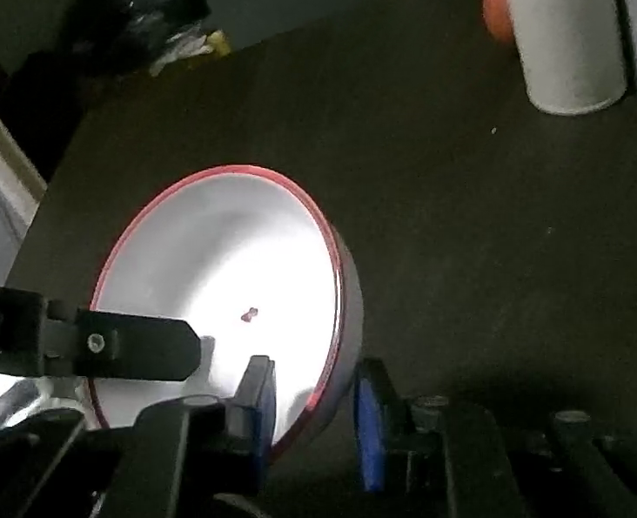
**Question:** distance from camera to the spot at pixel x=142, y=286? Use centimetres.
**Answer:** Close to 18.5 centimetres.

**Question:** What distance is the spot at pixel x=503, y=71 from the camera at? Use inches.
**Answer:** The spot at pixel x=503, y=71 sits about 16.3 inches away.

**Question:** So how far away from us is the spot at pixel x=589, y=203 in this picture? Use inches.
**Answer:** 12.1 inches from the camera.

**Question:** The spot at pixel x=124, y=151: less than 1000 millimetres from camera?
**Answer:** yes

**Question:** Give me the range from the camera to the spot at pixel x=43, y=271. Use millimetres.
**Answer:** 463 millimetres.

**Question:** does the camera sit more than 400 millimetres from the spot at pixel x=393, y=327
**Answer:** no

